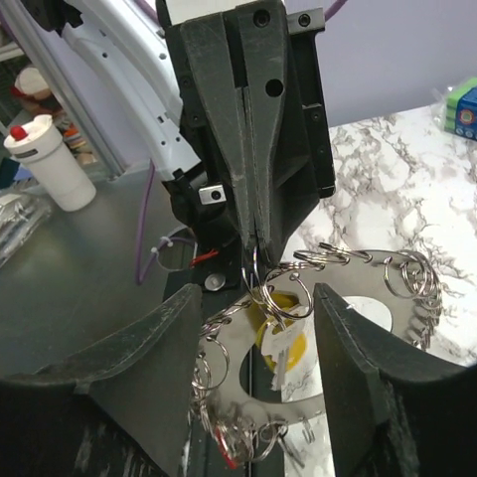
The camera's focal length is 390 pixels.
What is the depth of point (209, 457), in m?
0.391
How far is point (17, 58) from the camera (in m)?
2.227
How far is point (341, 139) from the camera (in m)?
0.718
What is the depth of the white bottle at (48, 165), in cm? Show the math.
True span ≈ 7.6 cm
Edges: (34, 175), (71, 152)
Span in pixels = √((71 - 34)² + (175 - 152)²) = 44 px
Depth = focal length × true span / span in pixels = 390 × 7.6 / 44 = 67.4 cm
